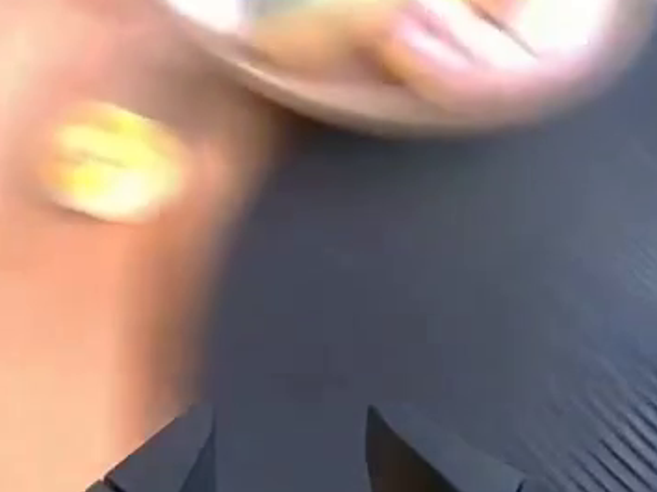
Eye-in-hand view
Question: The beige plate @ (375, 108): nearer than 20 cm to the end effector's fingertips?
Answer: Yes.

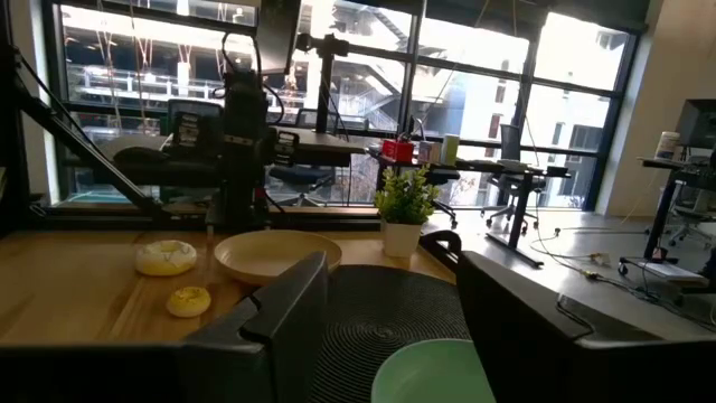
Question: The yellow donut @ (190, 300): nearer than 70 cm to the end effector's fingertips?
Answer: Yes.

